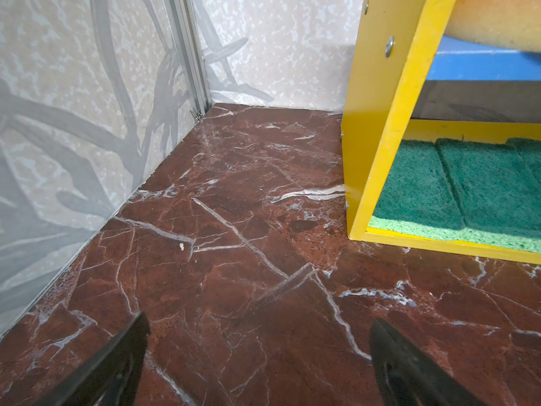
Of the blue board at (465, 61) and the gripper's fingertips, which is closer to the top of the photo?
The blue board at (465, 61).
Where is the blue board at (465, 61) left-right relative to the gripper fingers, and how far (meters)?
Right 0.099 m.
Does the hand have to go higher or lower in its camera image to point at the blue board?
Up.
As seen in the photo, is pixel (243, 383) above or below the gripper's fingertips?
Below.
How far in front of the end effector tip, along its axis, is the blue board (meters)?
Roughly 0.061 m.
